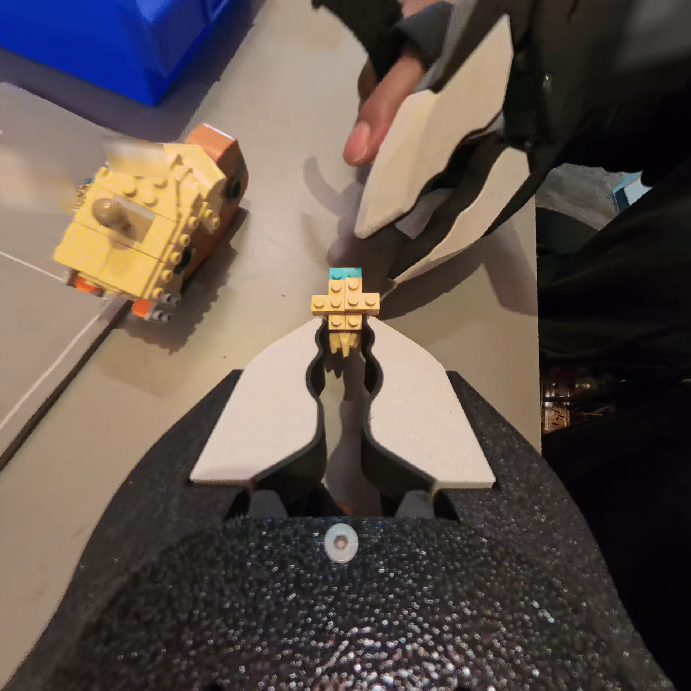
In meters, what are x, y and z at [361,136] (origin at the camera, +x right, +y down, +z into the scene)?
(0.007, -0.090, 0.125)

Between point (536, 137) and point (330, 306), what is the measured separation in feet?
0.445

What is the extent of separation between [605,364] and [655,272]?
6.7 cm

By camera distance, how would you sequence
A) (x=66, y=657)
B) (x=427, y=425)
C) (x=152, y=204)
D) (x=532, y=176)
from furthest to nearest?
(x=532, y=176), (x=152, y=204), (x=427, y=425), (x=66, y=657)

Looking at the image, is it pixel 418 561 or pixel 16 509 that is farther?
pixel 16 509

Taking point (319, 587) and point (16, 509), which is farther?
point (16, 509)

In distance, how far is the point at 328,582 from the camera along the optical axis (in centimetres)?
4.5

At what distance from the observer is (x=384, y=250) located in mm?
200

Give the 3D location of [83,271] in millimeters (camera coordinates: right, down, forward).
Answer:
(-98, -27, 108)

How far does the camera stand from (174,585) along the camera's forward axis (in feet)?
0.145

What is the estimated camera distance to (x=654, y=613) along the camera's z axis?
15.2 cm

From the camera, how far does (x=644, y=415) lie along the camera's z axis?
18.4 centimetres

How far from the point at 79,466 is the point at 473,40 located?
22.9 cm

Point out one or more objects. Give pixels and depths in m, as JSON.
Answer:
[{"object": "larger tan model", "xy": [149, 224], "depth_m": 0.111}, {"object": "bright blue bin", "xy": [112, 41], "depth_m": 0.153}, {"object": "grey table", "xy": [261, 131], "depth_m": 0.206}]

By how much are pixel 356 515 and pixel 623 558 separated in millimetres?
163

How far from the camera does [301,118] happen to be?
219 mm

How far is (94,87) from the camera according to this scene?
0.182 meters

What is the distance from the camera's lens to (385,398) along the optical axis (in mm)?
83
